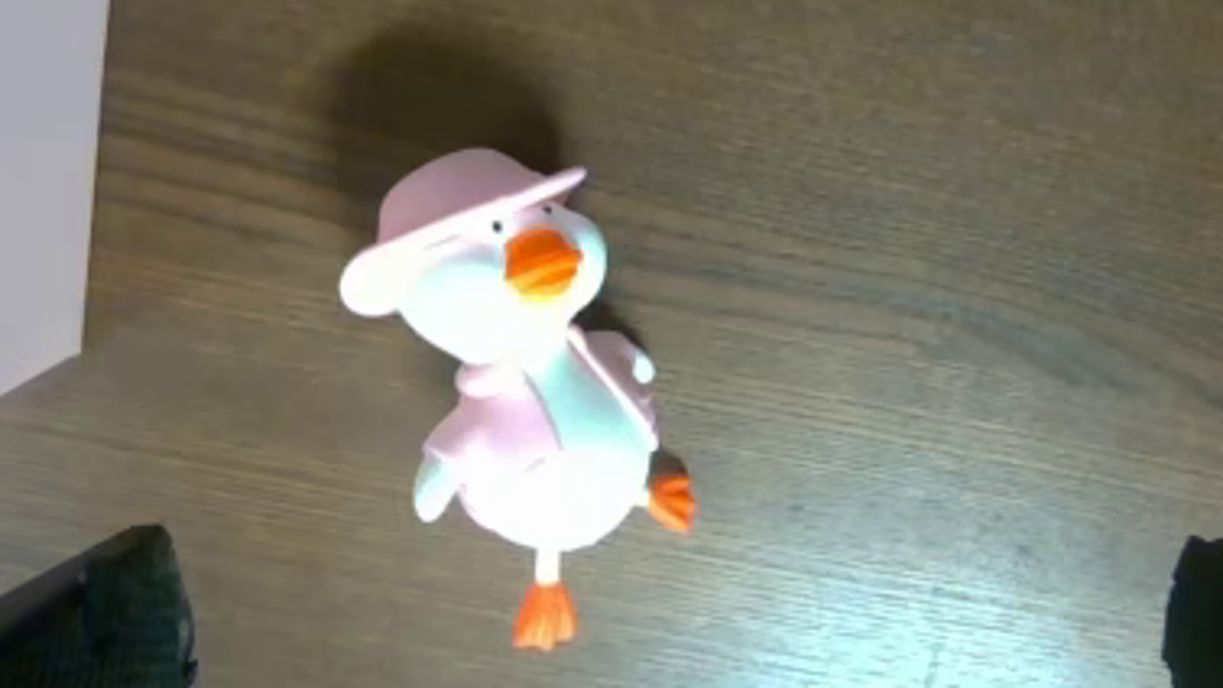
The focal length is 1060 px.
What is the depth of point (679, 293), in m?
0.304
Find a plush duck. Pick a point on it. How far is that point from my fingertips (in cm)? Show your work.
Where the fingertips would meet: at (689, 587), depth ≈ 9.5 cm
Plush duck: at (481, 264), depth ≈ 24.6 cm
Ahead = object depth − fingertip depth = 24.6 − 9.5 = 15.1 cm
Right of the fingertips ≈ -4.9 cm
Down from the fingertips ≈ -2.0 cm
Straight-line distance = √(ahead² + right² + down²) = √(15.1² + (-4.9)² + (-2.0)²) = 16.0 cm
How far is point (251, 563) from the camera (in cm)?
30.4
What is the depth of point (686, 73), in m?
0.296
